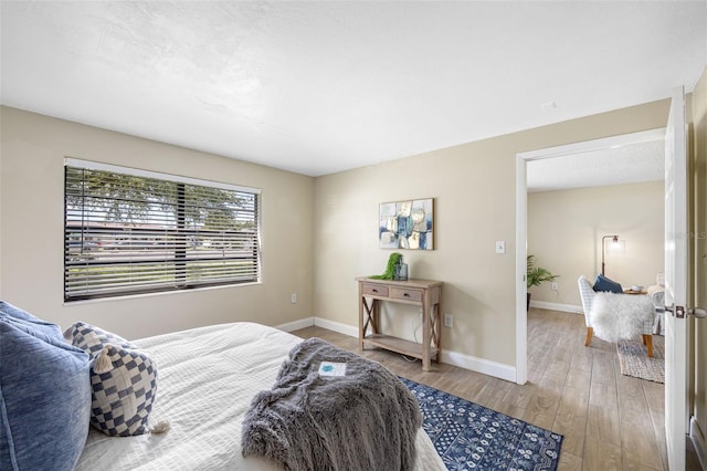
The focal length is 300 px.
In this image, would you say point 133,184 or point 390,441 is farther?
point 133,184

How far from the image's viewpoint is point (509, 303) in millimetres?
2736

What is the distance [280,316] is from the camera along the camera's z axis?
404 centimetres

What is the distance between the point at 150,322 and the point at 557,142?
4.08 m

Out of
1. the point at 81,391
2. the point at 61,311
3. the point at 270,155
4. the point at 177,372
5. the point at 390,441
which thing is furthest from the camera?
the point at 270,155

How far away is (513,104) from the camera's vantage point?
2.20 metres

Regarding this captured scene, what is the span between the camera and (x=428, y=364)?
2.92 metres

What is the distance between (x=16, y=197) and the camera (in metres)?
2.23

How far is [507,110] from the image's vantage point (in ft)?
7.52

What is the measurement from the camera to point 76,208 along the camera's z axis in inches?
100

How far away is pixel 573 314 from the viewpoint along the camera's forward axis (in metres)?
5.25

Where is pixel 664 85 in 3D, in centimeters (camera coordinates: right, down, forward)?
(203, -97, 193)

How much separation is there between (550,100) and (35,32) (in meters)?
3.07

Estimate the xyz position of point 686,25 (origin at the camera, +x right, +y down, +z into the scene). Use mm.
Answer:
(1595, -1003, 1417)

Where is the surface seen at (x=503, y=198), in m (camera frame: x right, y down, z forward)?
(1.41, -0.35, 2.78)

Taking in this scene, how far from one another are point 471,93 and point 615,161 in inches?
120

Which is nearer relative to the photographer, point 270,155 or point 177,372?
point 177,372

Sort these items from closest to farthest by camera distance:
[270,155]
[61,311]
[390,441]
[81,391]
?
[81,391] < [390,441] < [61,311] < [270,155]

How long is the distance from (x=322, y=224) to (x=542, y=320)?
12.9ft

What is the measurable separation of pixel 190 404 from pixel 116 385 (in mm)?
310

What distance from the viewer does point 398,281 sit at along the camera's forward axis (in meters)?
3.22

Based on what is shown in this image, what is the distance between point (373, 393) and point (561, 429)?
167 cm

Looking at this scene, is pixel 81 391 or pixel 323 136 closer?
pixel 81 391
